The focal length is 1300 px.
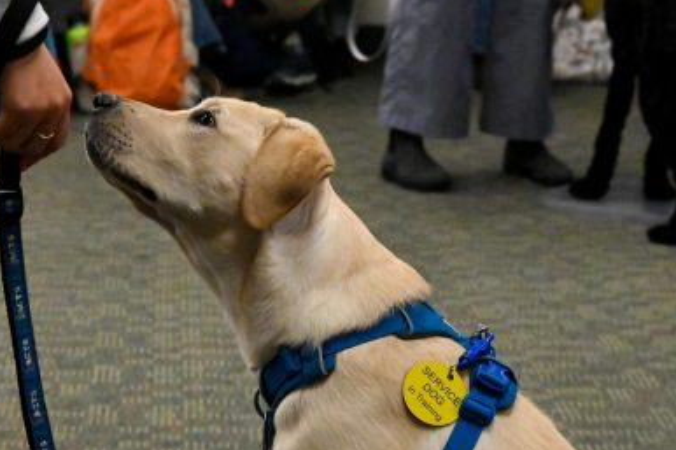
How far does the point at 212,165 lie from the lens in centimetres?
144

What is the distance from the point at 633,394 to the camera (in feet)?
8.06

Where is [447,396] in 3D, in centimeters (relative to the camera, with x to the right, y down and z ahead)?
(11, 18, 134)

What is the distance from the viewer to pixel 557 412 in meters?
2.35

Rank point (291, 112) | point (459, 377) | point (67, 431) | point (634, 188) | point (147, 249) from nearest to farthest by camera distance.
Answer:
point (459, 377) → point (67, 431) → point (147, 249) → point (634, 188) → point (291, 112)

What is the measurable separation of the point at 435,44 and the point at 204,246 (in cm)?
238

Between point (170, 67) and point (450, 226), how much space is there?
1.48 metres

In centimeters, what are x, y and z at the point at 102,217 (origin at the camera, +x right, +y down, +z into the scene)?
(-65, -2, 355)

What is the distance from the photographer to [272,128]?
56.2 inches

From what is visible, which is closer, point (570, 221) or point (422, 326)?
point (422, 326)

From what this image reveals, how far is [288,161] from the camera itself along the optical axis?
4.46 feet

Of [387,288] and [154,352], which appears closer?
[387,288]

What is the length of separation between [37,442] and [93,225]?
2.19m

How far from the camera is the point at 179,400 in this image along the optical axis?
7.72ft

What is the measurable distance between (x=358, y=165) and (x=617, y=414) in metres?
1.92

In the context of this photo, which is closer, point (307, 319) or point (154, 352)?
point (307, 319)

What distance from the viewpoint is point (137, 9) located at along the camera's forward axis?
4.56 metres

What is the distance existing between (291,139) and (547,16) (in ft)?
8.44

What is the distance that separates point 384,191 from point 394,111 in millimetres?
238

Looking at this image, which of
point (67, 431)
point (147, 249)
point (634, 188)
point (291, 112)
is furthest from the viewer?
point (291, 112)

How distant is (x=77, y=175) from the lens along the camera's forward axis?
13.0 ft

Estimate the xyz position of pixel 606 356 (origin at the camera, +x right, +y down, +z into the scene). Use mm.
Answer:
(541, 265, 2644)

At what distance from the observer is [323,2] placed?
5.40 metres
